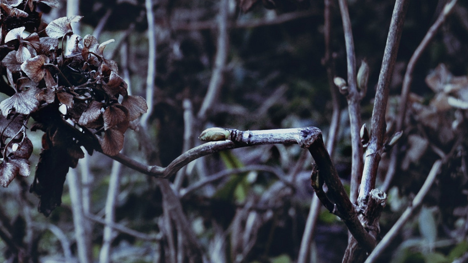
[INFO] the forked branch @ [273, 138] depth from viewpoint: 43.8cm.
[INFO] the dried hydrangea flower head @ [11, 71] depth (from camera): 47.8cm.
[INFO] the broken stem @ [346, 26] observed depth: 54.2cm.
